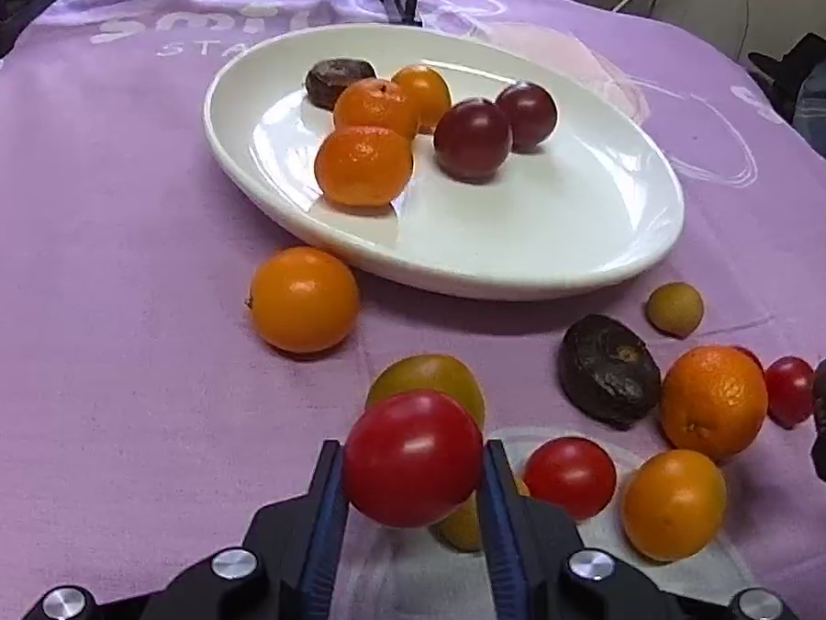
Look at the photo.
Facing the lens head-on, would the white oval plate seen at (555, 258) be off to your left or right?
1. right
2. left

2. left

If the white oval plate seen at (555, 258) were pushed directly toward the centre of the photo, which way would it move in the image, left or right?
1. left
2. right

1. left

